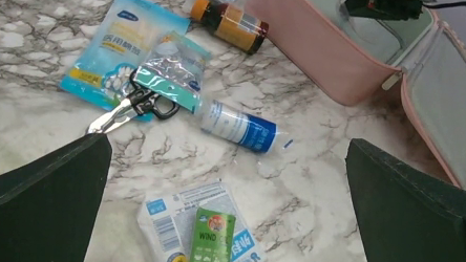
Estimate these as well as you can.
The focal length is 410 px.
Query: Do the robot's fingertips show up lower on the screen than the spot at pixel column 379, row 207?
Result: No.
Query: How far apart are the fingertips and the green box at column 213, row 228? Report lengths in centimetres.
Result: It's 22.4 centimetres.
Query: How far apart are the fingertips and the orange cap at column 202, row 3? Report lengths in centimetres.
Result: It's 39.5 centimetres.
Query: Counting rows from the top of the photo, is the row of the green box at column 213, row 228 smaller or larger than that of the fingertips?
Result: The row number is larger for the green box at column 213, row 228.
